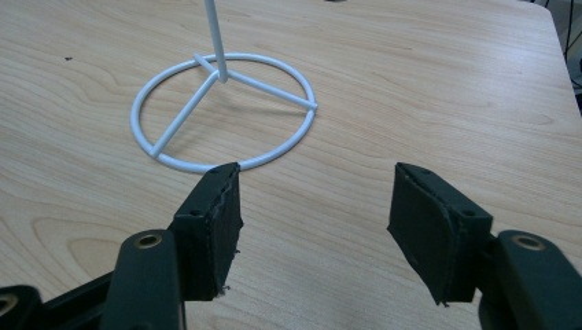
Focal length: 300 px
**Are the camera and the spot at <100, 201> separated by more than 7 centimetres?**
Yes

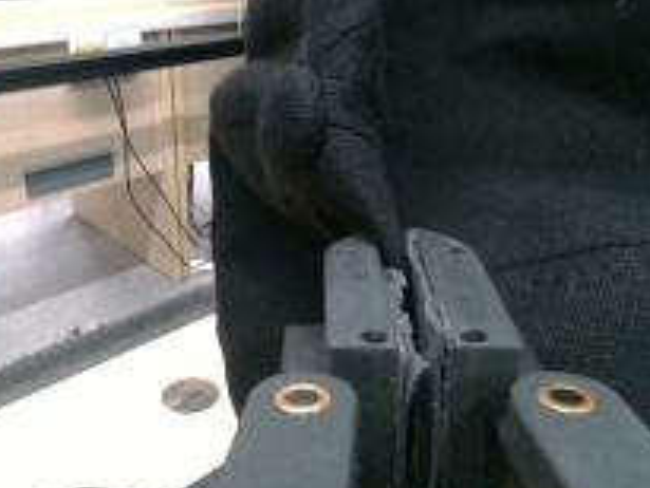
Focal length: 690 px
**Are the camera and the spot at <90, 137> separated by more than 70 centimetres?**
Yes

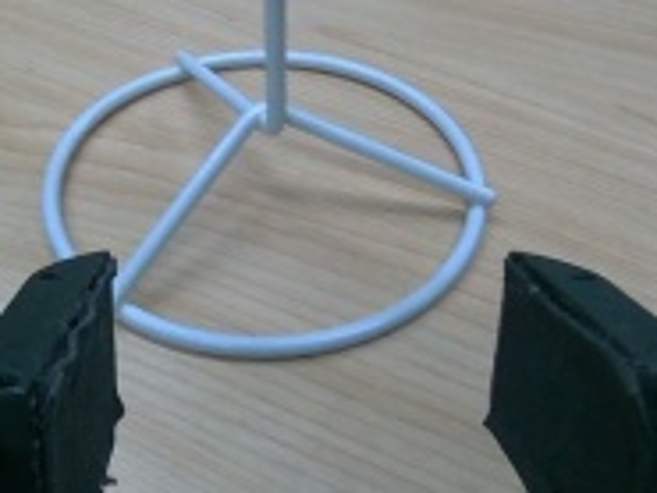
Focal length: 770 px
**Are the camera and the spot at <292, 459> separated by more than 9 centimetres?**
Yes

